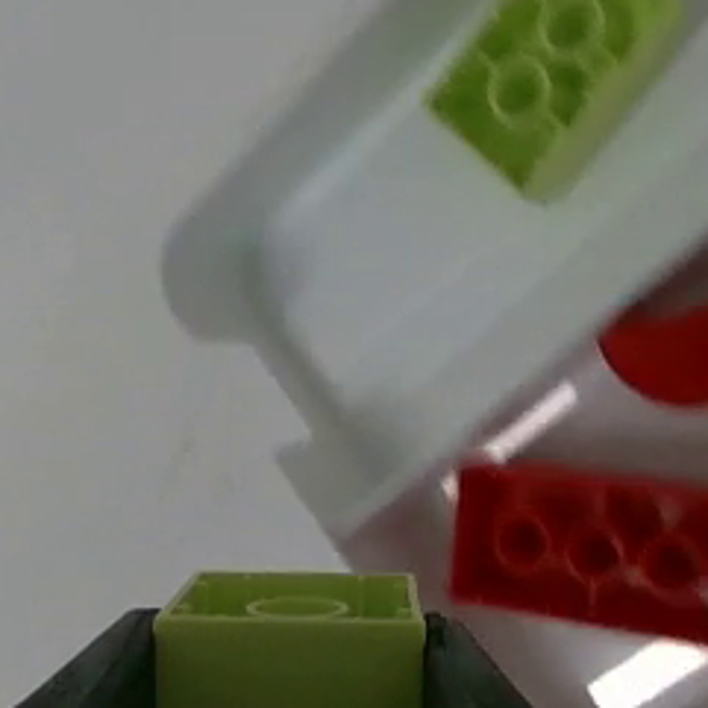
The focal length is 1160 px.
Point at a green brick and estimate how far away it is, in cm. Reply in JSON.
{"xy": [577, 42], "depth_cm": 23.5}
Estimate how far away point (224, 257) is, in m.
0.286
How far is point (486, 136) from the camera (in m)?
0.244
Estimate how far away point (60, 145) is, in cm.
32.3
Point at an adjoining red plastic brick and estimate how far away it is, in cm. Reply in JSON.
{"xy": [615, 550], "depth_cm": 24.2}
